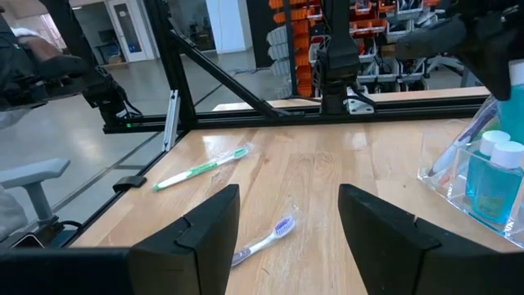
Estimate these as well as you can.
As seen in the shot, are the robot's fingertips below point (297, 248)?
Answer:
no
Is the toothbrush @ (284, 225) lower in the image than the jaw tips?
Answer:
yes
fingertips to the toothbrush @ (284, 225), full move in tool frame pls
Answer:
right: 1.6cm, then down: 14.7cm, then forward: 17.5cm
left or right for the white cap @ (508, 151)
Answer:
right
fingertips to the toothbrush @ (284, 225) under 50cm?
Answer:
yes
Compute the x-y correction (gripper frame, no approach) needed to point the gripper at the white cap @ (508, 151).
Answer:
right: 22.8cm, then down: 3.6cm
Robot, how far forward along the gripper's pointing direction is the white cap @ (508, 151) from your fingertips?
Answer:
approximately 14.2cm
